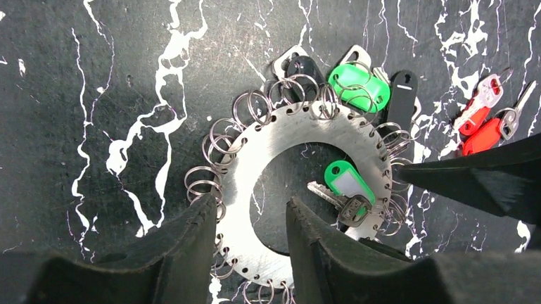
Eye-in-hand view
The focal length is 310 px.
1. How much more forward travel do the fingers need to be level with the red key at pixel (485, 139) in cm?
9.4 cm
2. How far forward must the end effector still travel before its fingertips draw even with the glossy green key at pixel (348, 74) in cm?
9.0 cm
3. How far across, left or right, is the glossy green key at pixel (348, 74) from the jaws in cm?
right: 6.3 cm
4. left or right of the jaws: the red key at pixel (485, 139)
right
